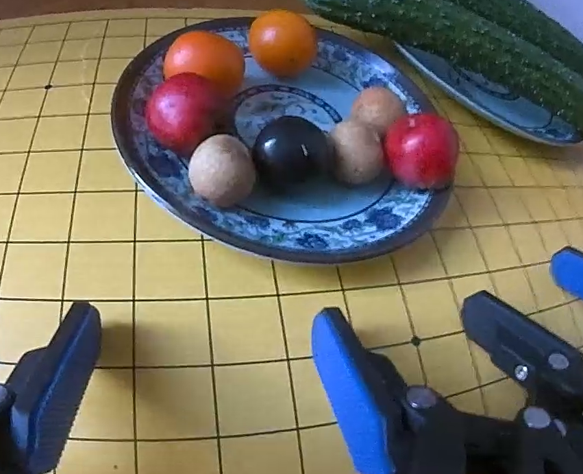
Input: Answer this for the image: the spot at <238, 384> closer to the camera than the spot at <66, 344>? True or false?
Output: false
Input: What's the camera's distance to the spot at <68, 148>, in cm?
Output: 15.3 cm
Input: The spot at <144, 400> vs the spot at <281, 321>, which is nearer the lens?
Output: the spot at <144, 400>
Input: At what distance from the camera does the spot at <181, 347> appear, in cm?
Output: 12.3 cm
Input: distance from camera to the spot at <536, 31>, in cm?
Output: 24.6 cm
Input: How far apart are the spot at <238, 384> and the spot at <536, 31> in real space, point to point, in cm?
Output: 30.4 cm
